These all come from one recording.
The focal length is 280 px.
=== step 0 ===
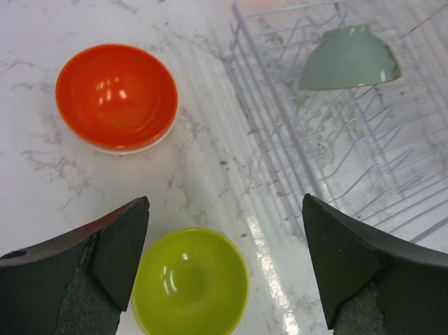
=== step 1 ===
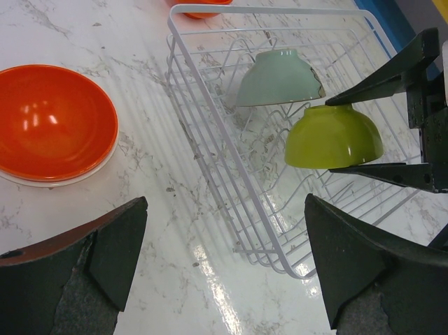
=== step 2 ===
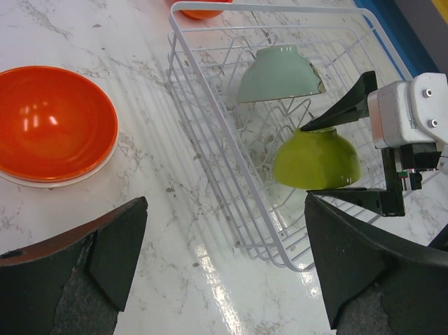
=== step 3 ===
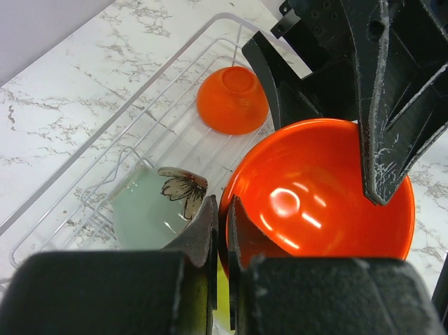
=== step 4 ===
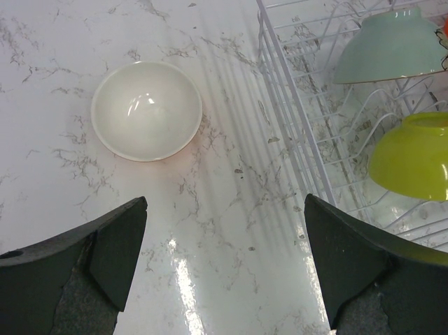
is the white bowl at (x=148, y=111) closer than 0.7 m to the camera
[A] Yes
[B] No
A
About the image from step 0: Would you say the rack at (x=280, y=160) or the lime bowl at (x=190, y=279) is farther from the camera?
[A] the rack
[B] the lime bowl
A
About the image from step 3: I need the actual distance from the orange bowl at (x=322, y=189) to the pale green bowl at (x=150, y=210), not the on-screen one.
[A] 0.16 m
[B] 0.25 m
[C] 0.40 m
A
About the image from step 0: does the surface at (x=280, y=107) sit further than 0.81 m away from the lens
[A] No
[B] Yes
A
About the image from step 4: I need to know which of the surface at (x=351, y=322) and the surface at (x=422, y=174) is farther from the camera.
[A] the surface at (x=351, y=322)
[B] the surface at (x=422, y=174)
B
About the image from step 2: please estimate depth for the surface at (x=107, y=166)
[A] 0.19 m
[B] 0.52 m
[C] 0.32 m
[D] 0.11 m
C
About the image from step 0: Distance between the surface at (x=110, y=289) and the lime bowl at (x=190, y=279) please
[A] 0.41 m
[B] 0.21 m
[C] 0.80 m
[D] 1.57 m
B
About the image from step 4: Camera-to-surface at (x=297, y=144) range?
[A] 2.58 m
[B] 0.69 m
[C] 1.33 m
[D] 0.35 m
D
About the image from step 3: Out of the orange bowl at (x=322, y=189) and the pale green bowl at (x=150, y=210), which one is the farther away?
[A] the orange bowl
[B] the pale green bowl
B
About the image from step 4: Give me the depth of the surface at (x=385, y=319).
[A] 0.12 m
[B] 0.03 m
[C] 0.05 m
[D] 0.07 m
D
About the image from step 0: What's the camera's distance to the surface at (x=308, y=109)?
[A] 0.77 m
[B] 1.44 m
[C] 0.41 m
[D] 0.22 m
C
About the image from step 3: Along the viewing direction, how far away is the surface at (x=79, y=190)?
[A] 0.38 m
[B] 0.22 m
A
